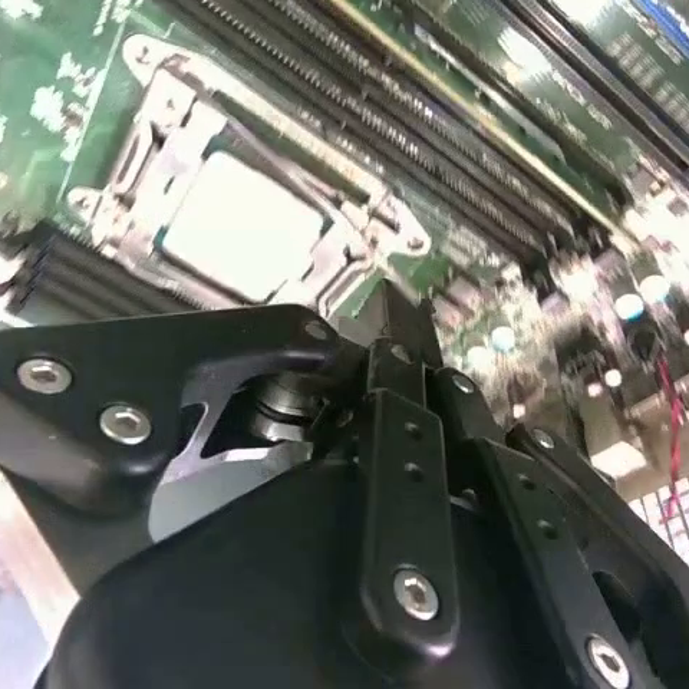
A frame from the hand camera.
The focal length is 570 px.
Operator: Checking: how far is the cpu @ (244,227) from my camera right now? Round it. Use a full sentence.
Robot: The distance from the camera to the cpu @ (244,227) is 0.18 meters.
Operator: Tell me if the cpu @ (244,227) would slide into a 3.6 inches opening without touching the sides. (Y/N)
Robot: Y
